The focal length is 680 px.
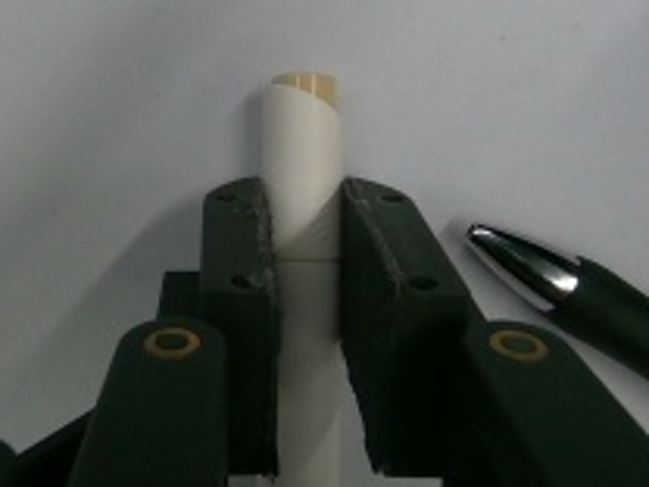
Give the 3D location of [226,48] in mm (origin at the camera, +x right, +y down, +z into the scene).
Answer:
(-17, -33, 110)

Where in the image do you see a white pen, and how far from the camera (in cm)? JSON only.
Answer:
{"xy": [304, 191], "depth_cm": 9.2}

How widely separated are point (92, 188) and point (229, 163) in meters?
0.023

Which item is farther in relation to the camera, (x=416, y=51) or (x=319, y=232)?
(x=416, y=51)

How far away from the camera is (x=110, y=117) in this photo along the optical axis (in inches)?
4.27

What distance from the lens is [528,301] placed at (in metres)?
0.111

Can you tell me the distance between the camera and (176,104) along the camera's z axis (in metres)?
0.110

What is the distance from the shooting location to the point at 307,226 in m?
0.094

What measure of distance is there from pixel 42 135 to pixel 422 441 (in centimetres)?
7.5

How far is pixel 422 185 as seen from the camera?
0.114 m

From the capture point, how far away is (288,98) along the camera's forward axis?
0.321 ft

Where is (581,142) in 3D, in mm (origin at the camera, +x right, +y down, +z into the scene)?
(43, -17, 118)

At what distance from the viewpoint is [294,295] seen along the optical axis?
9.4 cm

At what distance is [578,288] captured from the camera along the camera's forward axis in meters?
0.107

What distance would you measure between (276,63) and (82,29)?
0.033 m

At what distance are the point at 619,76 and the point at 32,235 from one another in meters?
0.102

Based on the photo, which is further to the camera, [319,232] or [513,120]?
[513,120]
